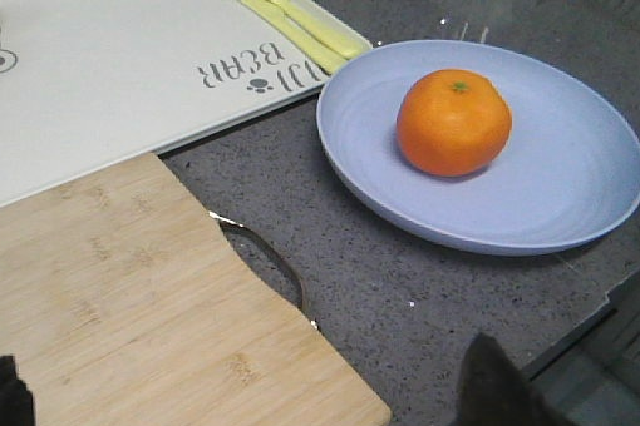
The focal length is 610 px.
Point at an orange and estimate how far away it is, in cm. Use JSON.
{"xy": [454, 118], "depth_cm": 39.5}
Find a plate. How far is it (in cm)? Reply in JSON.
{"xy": [569, 176], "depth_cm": 44.7}
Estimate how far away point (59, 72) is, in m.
0.492
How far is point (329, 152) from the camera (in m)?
0.404
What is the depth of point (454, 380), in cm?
33.5
